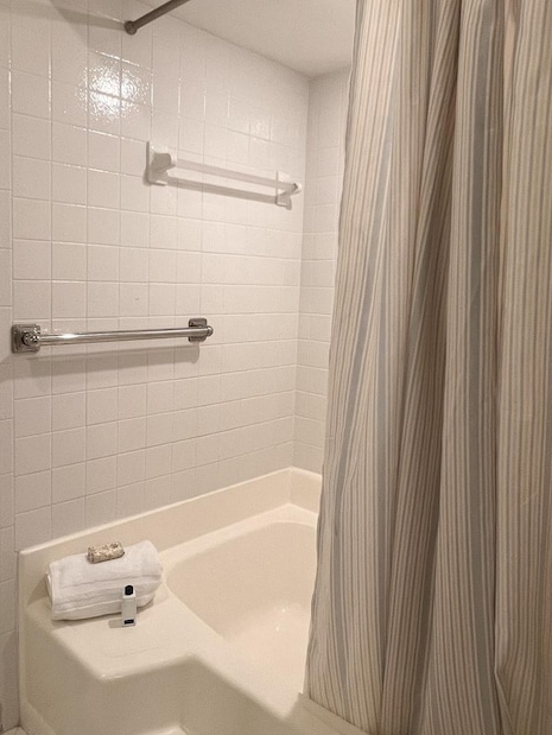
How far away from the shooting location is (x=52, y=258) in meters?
1.54

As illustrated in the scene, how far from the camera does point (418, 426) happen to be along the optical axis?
1035 millimetres

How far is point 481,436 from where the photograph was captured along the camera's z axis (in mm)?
947

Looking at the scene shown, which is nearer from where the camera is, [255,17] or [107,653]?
[107,653]

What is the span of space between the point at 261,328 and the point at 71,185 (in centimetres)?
90

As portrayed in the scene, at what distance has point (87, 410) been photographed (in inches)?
65.9

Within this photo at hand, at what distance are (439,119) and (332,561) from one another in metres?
0.83

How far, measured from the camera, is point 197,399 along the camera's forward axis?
2.00 m

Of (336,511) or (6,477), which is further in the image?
(6,477)

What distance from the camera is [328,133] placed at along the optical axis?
7.23 ft

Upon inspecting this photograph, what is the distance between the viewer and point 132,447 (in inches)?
71.4

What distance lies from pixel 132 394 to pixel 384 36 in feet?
3.96

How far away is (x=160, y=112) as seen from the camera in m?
1.74

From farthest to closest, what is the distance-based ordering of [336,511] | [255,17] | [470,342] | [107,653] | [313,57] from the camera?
[313,57] > [255,17] > [107,653] > [336,511] > [470,342]

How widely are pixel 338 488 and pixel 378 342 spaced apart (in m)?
0.30

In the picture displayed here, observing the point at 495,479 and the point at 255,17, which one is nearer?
the point at 495,479

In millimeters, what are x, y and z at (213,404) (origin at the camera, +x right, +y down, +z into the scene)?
(-225, 129, 2065)

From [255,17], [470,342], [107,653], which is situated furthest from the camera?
[255,17]

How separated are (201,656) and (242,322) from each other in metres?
1.11

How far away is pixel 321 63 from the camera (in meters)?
2.08

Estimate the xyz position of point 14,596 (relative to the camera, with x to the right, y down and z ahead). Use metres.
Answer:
(-0.72, 0.63, 1.60)

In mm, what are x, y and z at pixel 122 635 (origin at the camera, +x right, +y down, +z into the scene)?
(-393, 684, 1506)

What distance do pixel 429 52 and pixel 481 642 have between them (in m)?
0.98
